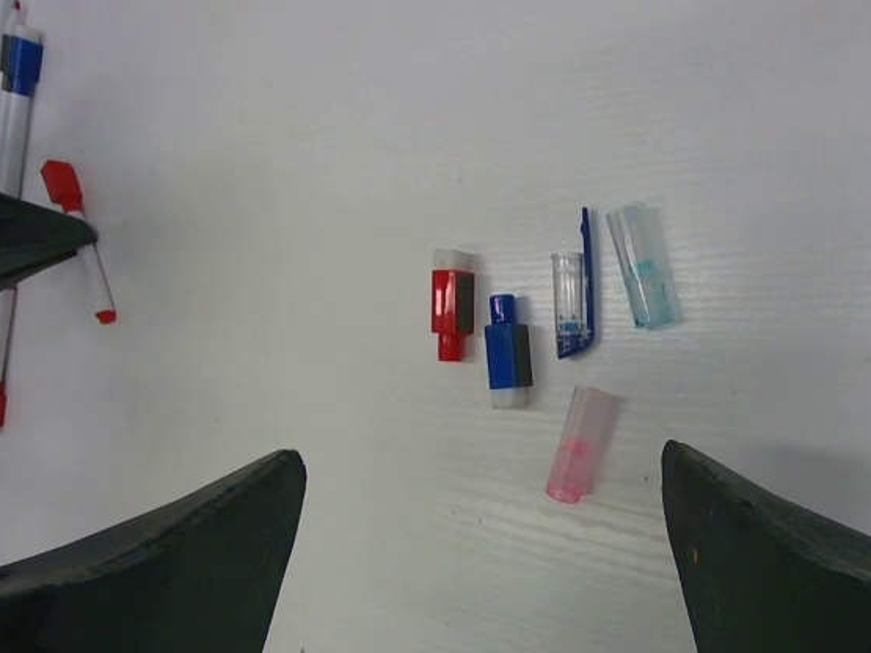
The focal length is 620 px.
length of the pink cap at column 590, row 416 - 0.04 m
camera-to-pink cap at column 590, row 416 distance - 0.20 m
